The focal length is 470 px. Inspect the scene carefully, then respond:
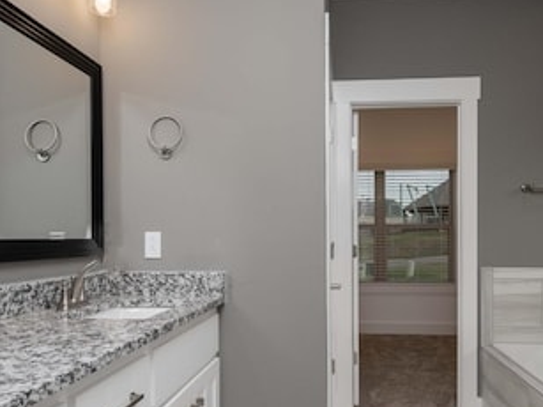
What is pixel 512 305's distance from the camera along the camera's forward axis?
9.07ft

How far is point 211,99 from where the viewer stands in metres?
2.09

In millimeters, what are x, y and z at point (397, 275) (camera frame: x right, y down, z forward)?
(1546, 885, 5524)

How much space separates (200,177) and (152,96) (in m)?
0.41

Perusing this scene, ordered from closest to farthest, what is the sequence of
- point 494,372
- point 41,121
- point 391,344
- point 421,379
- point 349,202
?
point 41,121 → point 494,372 → point 349,202 → point 421,379 → point 391,344

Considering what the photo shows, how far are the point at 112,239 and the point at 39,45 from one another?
799 mm

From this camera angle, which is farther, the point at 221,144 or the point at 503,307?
the point at 503,307

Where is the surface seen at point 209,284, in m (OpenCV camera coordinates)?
(-0.25, 0.35, 1.98)

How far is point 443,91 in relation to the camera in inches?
117

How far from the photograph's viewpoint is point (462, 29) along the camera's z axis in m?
3.00

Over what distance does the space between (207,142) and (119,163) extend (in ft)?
1.32

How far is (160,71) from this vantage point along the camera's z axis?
214cm

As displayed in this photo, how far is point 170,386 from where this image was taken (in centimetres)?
144

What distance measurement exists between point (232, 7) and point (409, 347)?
150 inches

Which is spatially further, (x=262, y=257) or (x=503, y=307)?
(x=503, y=307)

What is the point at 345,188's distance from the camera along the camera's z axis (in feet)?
9.73

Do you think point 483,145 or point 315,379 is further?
point 483,145

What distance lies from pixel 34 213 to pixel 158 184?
1.75 feet

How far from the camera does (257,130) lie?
80.5 inches

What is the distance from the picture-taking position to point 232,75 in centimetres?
208

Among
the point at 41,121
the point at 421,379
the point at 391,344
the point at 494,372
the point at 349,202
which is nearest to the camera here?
the point at 41,121

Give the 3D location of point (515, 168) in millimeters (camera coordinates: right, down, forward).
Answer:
(1553, -211, 2866)

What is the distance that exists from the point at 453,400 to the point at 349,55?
243 cm
